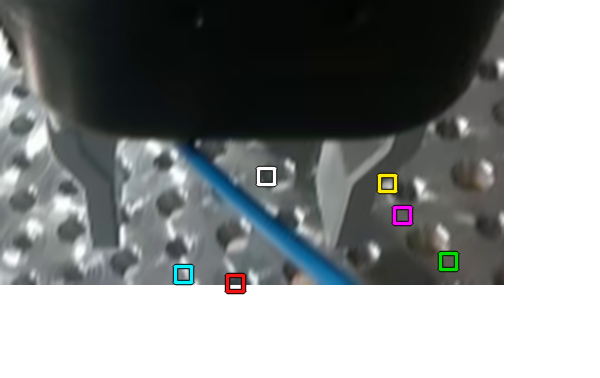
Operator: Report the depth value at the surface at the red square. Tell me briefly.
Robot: Its depth is about 17.5 cm.
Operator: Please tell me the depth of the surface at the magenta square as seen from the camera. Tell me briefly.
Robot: Looks like 17.6 cm.
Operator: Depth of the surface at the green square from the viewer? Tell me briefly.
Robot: The camera is 16.7 cm from the surface at the green square.
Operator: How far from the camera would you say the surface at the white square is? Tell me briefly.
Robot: Estimated at 19.1 cm.
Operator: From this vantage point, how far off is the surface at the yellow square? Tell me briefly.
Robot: Its depth is about 18.2 cm.
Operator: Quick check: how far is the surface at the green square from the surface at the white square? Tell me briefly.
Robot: I get 4.9 cm.
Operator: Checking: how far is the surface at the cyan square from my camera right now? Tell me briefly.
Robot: About 17.9 cm.
